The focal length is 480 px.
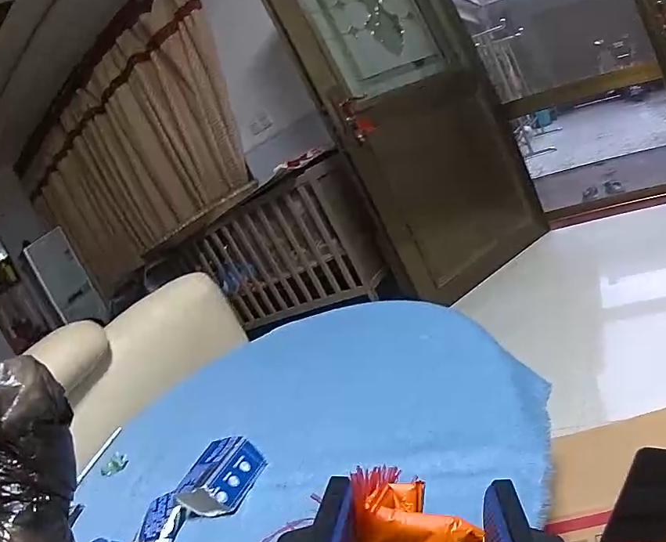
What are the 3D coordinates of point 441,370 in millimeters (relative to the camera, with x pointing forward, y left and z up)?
(494, -114, -106)

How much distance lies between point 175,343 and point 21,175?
4329 mm

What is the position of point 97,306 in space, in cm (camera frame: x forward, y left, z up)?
(423.4, 227.5, -24.3)

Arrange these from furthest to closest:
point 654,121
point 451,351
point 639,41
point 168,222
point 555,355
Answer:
point 168,222 → point 654,121 → point 639,41 → point 555,355 → point 451,351

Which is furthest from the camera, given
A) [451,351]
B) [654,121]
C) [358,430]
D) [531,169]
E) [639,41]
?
[531,169]

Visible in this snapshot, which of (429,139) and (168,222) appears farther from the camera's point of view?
(168,222)

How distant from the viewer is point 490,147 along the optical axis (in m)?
2.265

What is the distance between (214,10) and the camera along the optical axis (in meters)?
2.725

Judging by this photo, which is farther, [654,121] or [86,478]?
[654,121]

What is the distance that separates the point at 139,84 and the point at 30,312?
2336 mm

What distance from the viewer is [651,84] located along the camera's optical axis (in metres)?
2.048

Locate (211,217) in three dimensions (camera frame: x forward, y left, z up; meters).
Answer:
(2.535, 0.655, 0.301)

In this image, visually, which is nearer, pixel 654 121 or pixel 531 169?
pixel 654 121

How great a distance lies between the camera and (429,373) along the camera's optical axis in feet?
1.649

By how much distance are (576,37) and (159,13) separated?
2.549 metres

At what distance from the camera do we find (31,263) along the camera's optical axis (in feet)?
12.724

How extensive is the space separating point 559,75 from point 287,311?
1.985 m

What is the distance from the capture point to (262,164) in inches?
122.04

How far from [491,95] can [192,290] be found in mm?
1825

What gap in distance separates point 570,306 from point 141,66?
10.217ft

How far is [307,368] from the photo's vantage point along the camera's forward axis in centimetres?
68.2

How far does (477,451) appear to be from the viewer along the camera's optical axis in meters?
0.348

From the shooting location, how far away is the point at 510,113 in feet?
7.820
